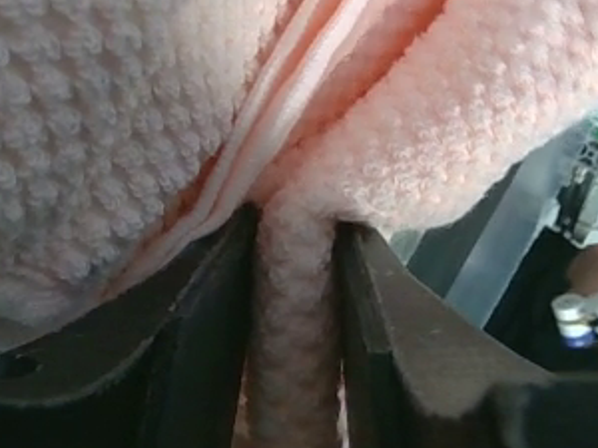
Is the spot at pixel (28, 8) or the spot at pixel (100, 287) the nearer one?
The spot at pixel (28, 8), I think.
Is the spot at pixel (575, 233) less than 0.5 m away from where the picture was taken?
No
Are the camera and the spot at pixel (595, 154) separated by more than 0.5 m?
Yes
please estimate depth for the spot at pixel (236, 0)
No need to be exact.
That's 0.11 m.
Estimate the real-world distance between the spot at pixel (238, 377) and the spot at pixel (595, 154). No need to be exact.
That's roughly 0.77 m.
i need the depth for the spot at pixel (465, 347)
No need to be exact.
The depth is 0.08 m.
